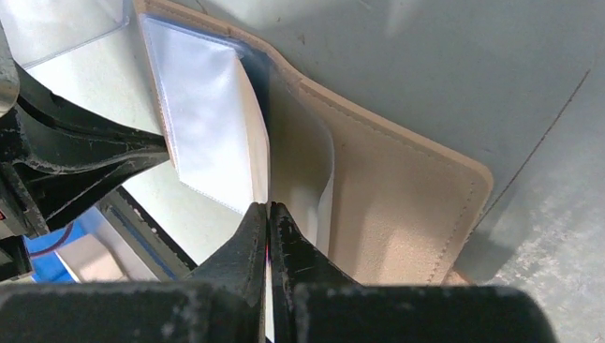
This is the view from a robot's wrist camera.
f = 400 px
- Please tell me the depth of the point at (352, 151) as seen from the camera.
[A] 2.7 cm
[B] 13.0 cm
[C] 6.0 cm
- [B] 13.0 cm
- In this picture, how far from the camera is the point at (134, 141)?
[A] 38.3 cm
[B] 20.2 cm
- [B] 20.2 cm
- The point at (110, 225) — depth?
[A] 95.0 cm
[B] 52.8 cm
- [B] 52.8 cm
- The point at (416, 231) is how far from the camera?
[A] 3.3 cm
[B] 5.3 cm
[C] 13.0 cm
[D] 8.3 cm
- [C] 13.0 cm
